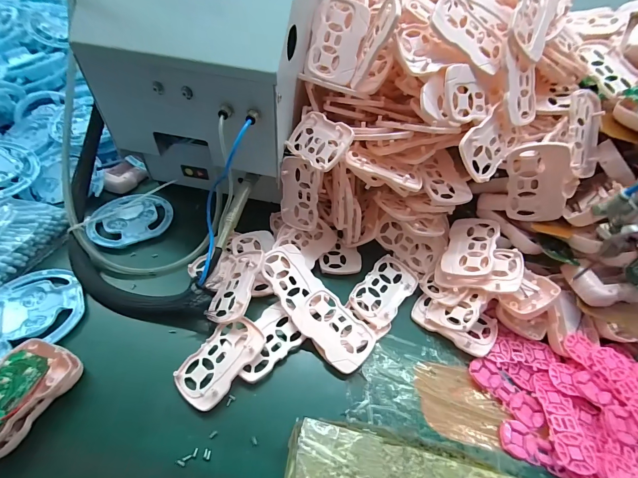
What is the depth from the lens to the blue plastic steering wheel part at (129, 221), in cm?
44.3
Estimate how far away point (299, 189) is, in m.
0.383
